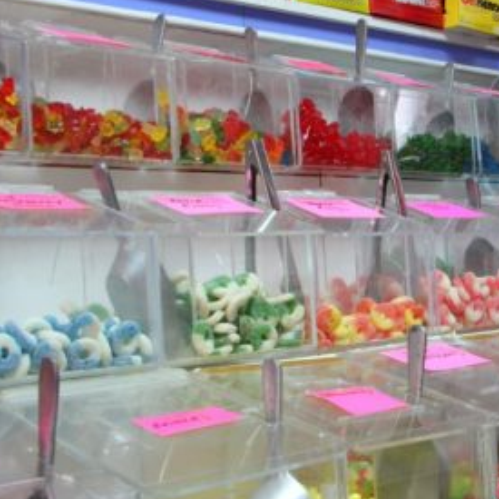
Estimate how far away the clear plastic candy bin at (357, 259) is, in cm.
165.7
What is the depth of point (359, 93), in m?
1.95
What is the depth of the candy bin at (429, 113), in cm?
208.4
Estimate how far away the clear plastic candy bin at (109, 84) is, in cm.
155.3
